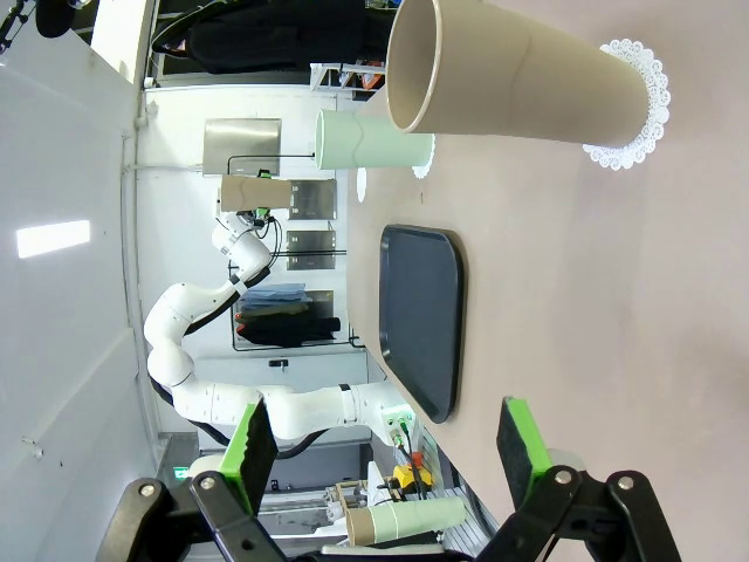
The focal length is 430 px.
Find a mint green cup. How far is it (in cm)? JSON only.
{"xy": [369, 138], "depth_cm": 54.9}
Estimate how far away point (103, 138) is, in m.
2.815
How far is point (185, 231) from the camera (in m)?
3.937
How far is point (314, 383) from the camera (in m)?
4.565
